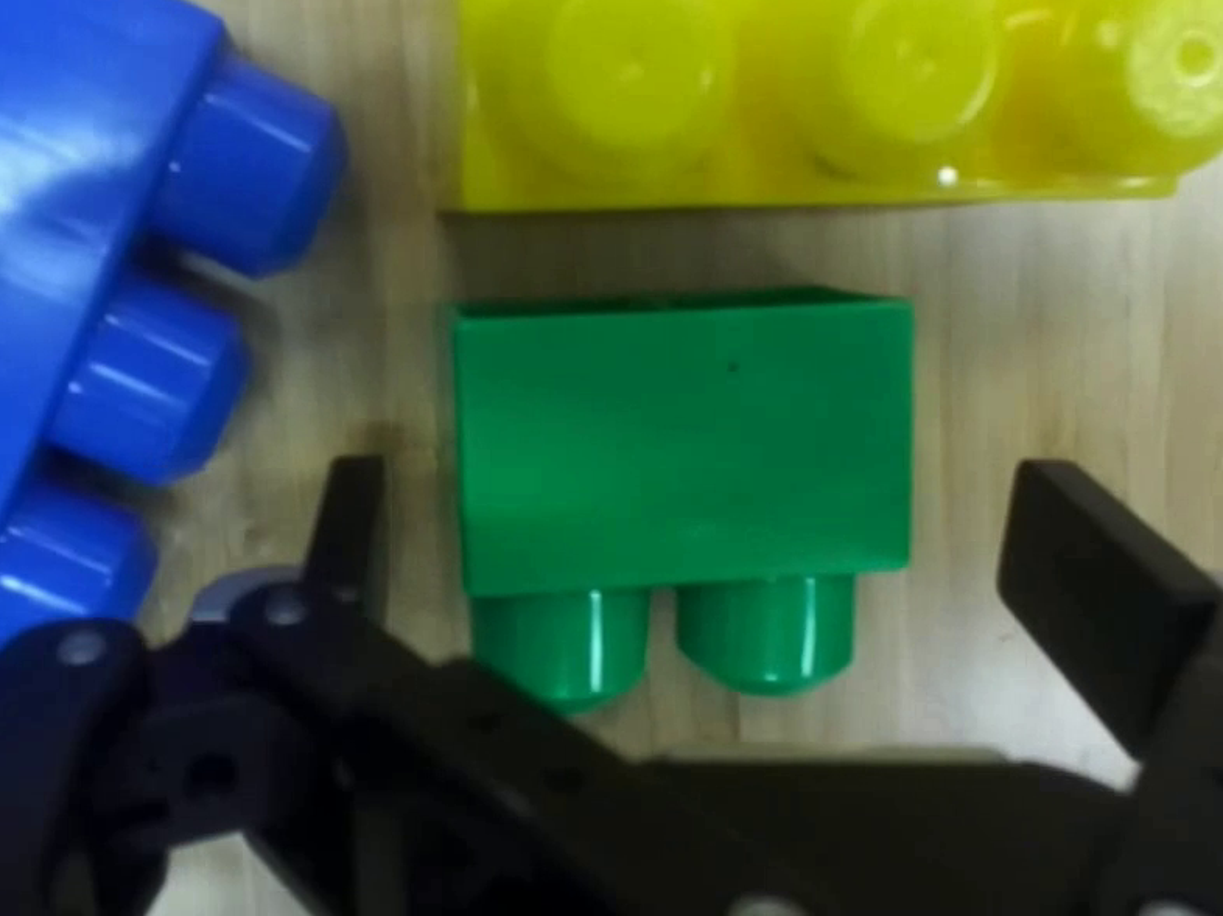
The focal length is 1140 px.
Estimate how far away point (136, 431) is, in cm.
14.9
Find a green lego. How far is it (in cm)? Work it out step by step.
Position in the image: (682, 423)
Opposite edges: (459, 512), (910, 488)
Size in pixels = sqrt((910 - 459)**2 + (512 - 488)**2) = 452 px
Actual size ~ 6.0 cm
Distance from the camera = focal length * actual size / size in pixels = 1140 * 6.0 / 452 = 15.1 cm
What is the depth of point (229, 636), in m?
0.113
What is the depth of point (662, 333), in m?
0.145
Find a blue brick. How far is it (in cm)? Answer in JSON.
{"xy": [52, 125], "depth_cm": 13.8}
